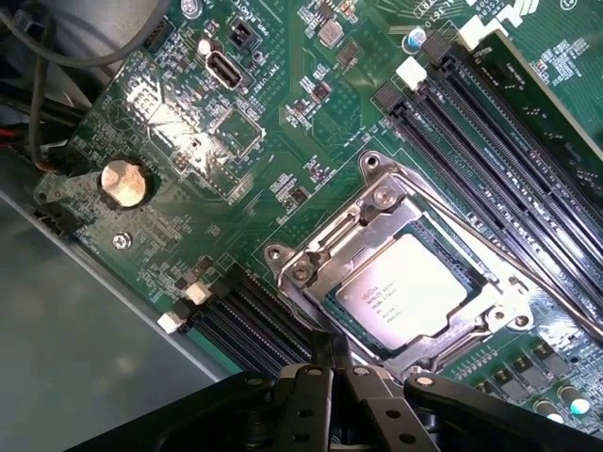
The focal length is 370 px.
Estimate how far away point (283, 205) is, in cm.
15.6
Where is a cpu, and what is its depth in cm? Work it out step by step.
Position in the image: (415, 292)
Edge pixels: (367, 331), (439, 260)
Span in the image = √((439 - 367)² + (331 - 260)²) = 101 px
Real span ≈ 4.3 cm
Depth = focal length × real span / span in the image = 370 × 4.3 / 101 = 15.8 cm
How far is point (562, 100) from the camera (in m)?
0.133
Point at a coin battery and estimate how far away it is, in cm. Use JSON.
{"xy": [124, 184], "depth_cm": 15.5}
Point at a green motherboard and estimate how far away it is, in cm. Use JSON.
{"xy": [273, 122], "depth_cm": 14.6}
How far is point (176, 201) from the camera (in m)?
0.160
